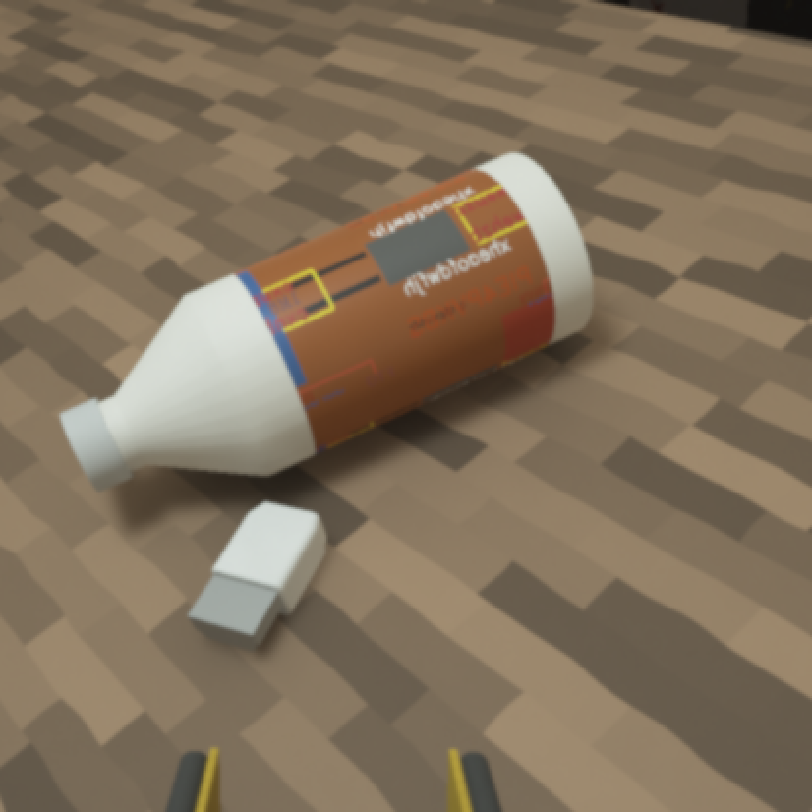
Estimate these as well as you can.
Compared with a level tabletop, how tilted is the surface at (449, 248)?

33°

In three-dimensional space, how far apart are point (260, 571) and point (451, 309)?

10.5 centimeters

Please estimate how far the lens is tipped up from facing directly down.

48°

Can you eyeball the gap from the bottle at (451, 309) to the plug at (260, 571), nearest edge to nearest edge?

1.2 centimeters

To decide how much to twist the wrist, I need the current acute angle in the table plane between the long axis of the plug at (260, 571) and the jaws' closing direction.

64°

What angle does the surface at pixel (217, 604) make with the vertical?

90°

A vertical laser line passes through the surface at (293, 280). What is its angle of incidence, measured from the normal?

11°

